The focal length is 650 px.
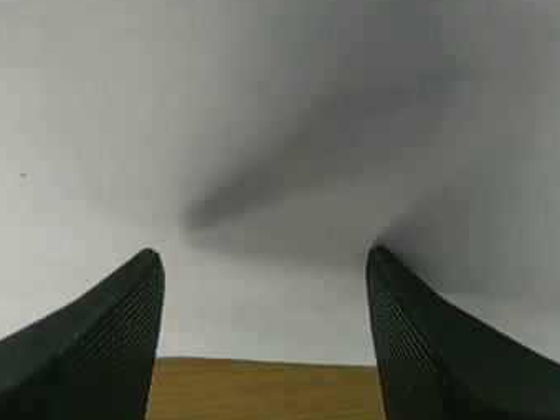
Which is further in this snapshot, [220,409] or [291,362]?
[220,409]

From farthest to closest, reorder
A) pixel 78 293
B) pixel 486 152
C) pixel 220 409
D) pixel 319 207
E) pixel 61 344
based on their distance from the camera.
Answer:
pixel 220 409 → pixel 78 293 → pixel 319 207 → pixel 486 152 → pixel 61 344

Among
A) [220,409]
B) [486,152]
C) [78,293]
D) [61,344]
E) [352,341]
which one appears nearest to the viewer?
[61,344]

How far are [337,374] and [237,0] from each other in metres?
0.113

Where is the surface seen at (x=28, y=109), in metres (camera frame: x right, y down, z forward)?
(-0.058, -0.023, 0.148)

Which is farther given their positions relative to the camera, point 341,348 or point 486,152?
point 341,348

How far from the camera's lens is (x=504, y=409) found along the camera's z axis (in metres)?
0.058

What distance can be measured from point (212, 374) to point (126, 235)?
0.199 ft

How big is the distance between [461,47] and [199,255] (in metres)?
0.087

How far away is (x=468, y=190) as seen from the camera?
129 mm

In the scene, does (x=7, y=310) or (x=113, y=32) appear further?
(x=7, y=310)

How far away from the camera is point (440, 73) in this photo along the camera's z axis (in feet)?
0.371

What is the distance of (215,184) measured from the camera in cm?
14.7

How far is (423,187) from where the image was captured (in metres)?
0.131

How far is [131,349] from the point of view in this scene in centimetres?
12.1

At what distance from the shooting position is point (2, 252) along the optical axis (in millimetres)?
192

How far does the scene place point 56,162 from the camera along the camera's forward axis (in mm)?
158

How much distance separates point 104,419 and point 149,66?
6.7 centimetres

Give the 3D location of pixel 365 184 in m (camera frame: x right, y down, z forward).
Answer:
(0.018, -0.005, 0.135)

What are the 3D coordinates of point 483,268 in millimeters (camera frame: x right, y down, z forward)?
(44, 13, 142)

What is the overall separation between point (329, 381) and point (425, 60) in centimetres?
10.8

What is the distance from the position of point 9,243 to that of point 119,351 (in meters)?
0.090

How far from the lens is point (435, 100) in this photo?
117 mm
